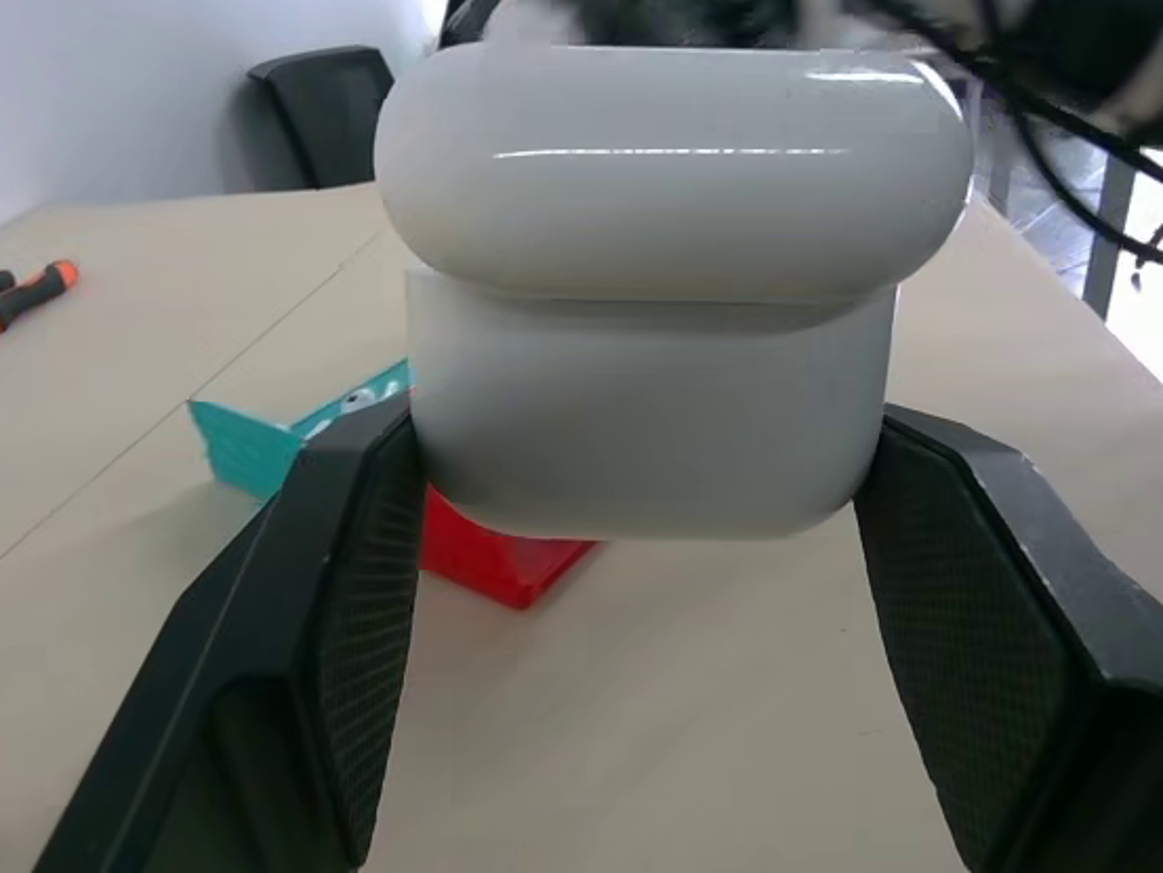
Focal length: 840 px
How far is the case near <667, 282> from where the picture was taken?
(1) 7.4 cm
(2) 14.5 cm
1
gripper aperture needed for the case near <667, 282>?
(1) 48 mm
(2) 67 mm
1
